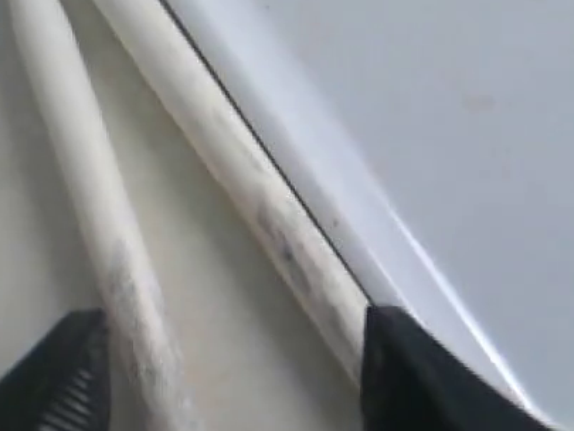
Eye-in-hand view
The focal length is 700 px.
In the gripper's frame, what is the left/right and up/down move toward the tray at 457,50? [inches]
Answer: right by 2.2 inches and up by 1.6 inches
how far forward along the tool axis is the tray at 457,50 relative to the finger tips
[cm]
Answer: roughly 7.1 centimetres
